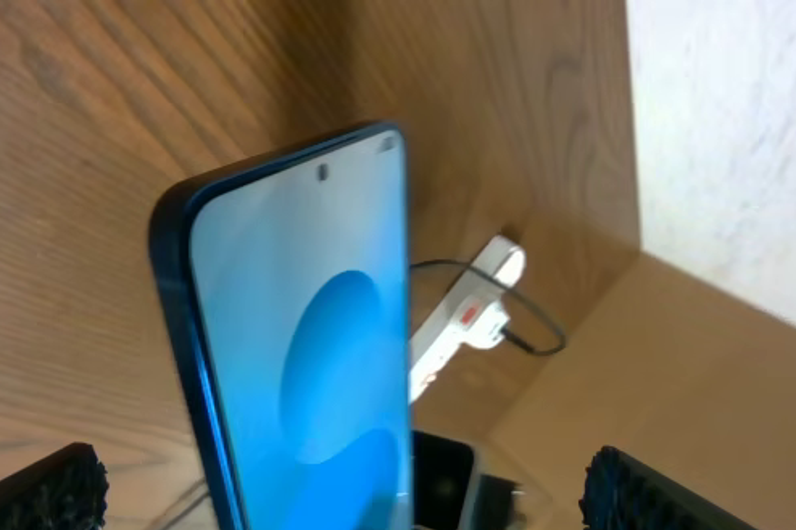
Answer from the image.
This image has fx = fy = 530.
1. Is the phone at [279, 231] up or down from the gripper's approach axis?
up
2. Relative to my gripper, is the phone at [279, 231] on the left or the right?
left
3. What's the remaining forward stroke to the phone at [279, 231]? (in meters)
0.015
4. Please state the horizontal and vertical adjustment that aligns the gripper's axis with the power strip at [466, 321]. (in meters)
right 0.111 / down 0.175
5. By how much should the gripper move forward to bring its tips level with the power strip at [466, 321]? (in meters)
0.368
